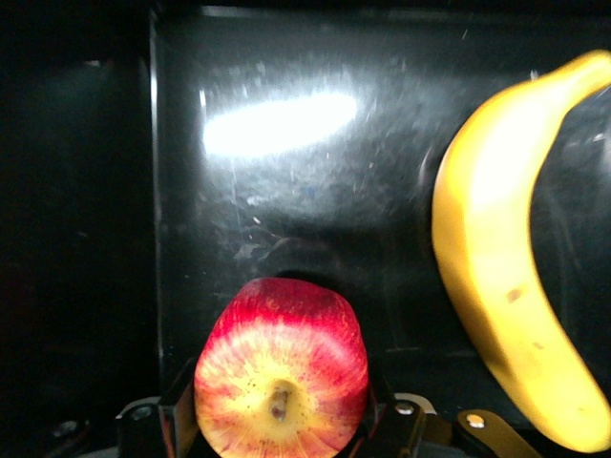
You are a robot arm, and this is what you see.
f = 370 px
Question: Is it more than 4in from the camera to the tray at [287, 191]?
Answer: Yes.

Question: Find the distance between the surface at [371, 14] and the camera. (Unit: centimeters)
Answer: 17.4cm.

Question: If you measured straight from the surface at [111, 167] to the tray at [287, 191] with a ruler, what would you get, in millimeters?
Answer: 81mm.

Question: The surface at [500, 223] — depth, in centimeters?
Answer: 15.8cm.

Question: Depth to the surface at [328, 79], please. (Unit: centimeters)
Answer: 18.1cm.

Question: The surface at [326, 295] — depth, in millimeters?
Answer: 154mm.

